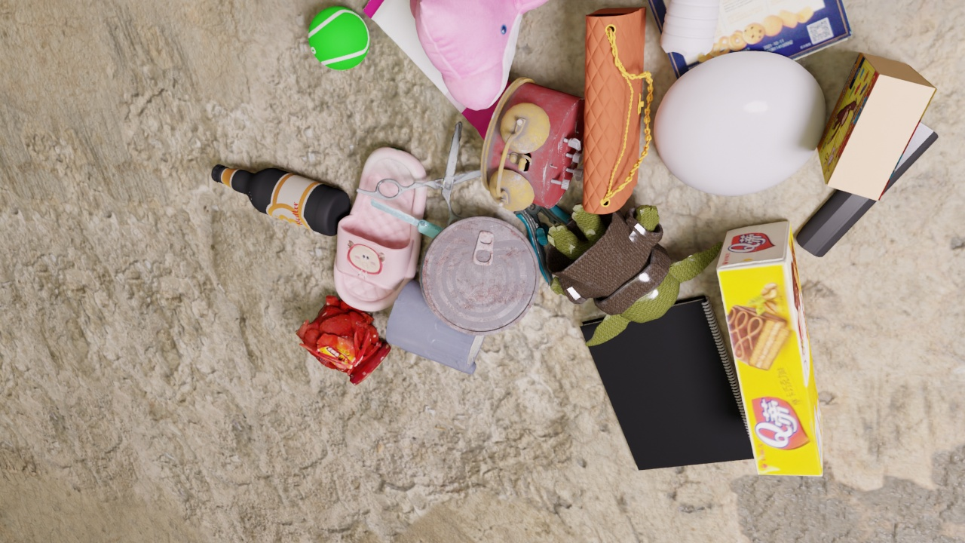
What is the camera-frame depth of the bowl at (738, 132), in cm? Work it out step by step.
Edge pixels: (653, 123), (825, 123)
True span parallel to the image plane ~ 15.6 cm
Span in the image = 825 - 653 = 172 px
Focal length ~ 690 px
Distance = focal length * true span / span in the image = 690 * 15.6 / 172 = 62.6 cm
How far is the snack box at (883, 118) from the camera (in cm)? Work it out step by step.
Edge pixels: (902, 63), (842, 191)
True span parallel to the image plane ~ 11.6 cm
Span in the image = sqrt((902 - 842)**2 + (191 - 63)**2) = 141 px
Distance = focal length * true span / span in the image = 690 * 11.6 / 141 = 56.8 cm
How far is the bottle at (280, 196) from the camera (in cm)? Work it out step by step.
Edge pixels: (211, 169), (346, 216)
True span parallel to the image plane ~ 17.8 cm
Span in the image = sqrt((346 - 211)**2 + (216 - 169)**2) = 143 px
Distance = focal length * true span / span in the image = 690 * 17.8 / 143 = 85.9 cm
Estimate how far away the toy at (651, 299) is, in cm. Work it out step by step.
Edge pixels: (550, 244), (720, 245)
True span parallel to the image plane ~ 17.7 cm
Span in the image = sqrt((720 - 550)**2 + (245 - 244)**2) = 170 px
Distance = focal length * true span / span in the image = 690 * 17.7 / 170 = 71.8 cm
